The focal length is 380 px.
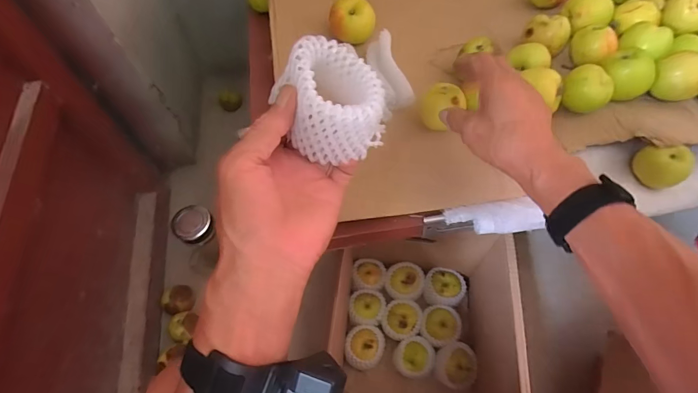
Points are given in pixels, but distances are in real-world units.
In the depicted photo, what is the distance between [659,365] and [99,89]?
911mm

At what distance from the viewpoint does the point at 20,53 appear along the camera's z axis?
22.42 inches

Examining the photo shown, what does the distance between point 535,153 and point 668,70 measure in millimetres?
319

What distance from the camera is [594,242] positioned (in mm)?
276

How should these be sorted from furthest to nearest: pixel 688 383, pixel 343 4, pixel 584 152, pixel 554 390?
1. pixel 554 390
2. pixel 343 4
3. pixel 584 152
4. pixel 688 383

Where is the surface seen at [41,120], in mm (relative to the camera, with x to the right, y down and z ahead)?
(-460, -114, 582)

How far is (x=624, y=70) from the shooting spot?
0.479 m

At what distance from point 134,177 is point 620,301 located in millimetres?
868

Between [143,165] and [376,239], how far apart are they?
66.6 cm

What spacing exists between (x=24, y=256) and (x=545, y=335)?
2.870 feet

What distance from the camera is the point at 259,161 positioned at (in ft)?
0.826

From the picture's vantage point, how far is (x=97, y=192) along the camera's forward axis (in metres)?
0.699

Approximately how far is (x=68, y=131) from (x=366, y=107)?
608 millimetres

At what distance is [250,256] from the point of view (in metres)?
0.240

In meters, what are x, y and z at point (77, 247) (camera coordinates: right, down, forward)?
(-0.451, 0.085, 0.640)

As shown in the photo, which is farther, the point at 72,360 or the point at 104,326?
the point at 104,326

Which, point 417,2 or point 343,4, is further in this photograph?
point 417,2

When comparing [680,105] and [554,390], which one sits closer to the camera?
[680,105]

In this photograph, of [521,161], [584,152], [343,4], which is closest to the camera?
[521,161]

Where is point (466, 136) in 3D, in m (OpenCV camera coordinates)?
(0.115, -0.058, 0.372)

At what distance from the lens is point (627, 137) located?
1.488ft

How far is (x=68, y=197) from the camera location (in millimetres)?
619

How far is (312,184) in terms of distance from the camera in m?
0.298
